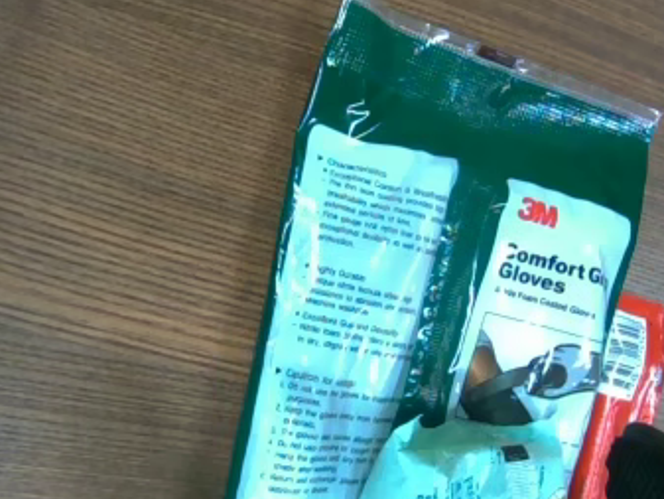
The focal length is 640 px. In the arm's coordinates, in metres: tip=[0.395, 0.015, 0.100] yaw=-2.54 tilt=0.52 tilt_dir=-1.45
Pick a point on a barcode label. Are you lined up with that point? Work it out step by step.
Barcode label: at (627, 334)
Spot straight below the gripper: (185, 345)
Error right in the image ≈ 0.164 m
Error up in the image ≈ 0.000 m
Image right, in the arm's axes = (cos(yaw), sin(yaw)) = (cos(-2.54), sin(-2.54)) = (-0.824, -0.566)
Image up, in the arm's axes = (-sin(yaw), cos(yaw)) = (0.566, -0.824)
Move = error right * image right + error up * image up = 0.164 * (-0.824, -0.566) + 0.000 * (0.566, -0.824) = (-0.135, -0.093) m
Target = tip + move = (0.395, 0.015) + (-0.135, -0.093) = (0.260, -0.078) m
Distance to move = sqrt((-0.135)^2 + (-0.093)^2) = 0.164 m
Lined up (within 0.02 m)? 0.164 >= 0.02, so no
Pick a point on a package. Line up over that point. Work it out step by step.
Package: at (469, 168)
Spot straight below the gripper: (185, 345)
Error right in the image ≈ 0.091 m
Error up in the image ≈ 0.059 m
Image right, in the arm's axes = (cos(yaw), sin(yaw)) = (cos(-2.54), sin(-2.54)) = (-0.824, -0.566)
Image up, in the arm's axes = (-sin(yaw), cos(yaw)) = (0.566, -0.824)
Move = error right * image right + error up * image up = 0.091 * (-0.824, -0.566) + 0.059 * (0.566, -0.824) = (-0.042, -0.100) m
Target = tip + move = (0.395, 0.015) + (-0.042, -0.100) = (0.353, -0.085) m
Distance to move = sqrt((-0.042)^2 + (-0.100)^2) = 0.108 m
Lined up before the move (within 0.02 m)? 0.108 >= 0.02, so no
